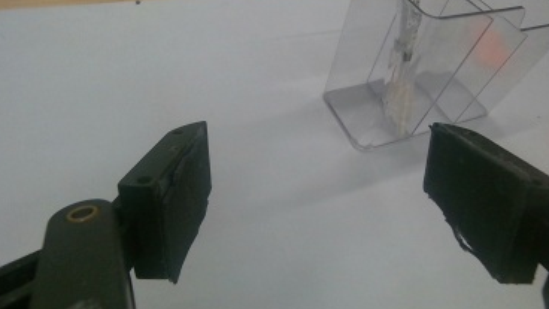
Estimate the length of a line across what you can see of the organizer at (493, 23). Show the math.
Physical size ≈ 13.3 cm
Edges: (336, 54), (543, 54)
Size in pixels = 543 - 336 = 207 px
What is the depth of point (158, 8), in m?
0.290
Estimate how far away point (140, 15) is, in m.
0.279
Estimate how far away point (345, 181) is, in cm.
20.1
